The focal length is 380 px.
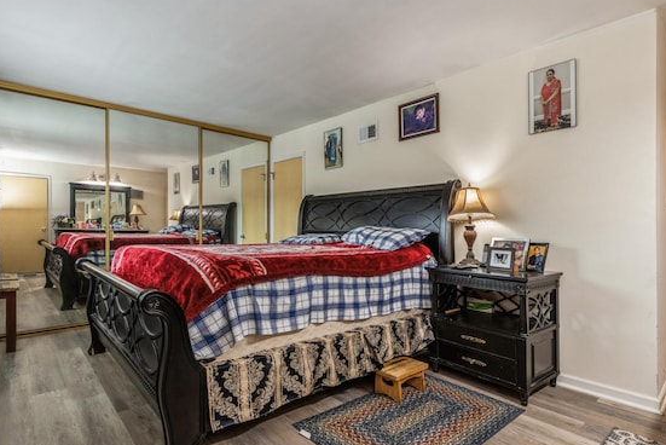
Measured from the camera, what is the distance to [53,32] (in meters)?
2.70

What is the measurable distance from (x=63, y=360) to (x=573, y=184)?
4188mm

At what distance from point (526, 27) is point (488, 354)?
2240 mm

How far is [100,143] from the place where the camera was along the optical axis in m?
4.25

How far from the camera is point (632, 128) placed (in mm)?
2366

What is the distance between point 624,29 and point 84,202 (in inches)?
198

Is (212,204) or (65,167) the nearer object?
(65,167)

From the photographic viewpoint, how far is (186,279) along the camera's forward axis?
1908 mm

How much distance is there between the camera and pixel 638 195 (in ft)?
7.66

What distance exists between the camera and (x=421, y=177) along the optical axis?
3.69 m

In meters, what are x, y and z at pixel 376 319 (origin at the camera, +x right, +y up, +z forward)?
(0.31, -0.69, 2.66)

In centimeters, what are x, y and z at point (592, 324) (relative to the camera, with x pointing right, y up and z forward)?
(178, -70, 251)

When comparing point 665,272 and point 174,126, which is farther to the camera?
point 174,126

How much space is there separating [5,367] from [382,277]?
119 inches

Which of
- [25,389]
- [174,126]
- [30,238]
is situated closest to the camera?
[25,389]

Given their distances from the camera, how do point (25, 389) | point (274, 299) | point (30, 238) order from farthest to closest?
point (30, 238) → point (25, 389) → point (274, 299)

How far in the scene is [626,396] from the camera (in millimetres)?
2340

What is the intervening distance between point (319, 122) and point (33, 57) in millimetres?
2861

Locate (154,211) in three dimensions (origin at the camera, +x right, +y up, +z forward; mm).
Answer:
(-2142, 135, 4580)

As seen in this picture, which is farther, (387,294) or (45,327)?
(45,327)

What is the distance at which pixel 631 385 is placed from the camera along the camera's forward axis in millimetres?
2336

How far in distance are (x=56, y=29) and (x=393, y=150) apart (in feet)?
9.56

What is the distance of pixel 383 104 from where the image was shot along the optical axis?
4.07 metres
